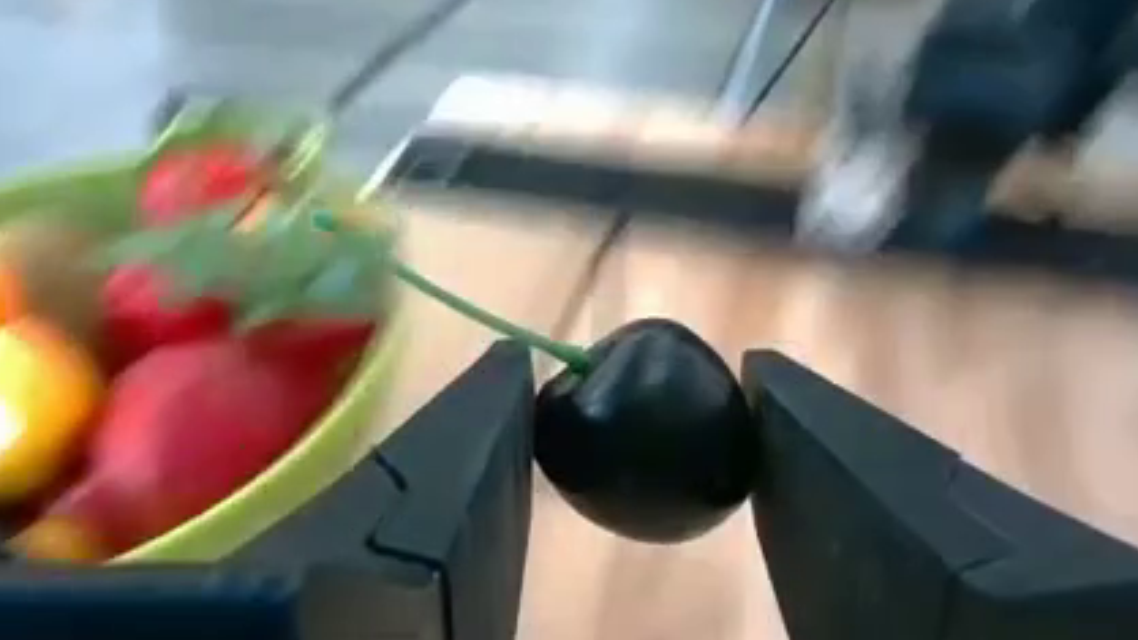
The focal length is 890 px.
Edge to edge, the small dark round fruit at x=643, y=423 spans 2.3 cm.
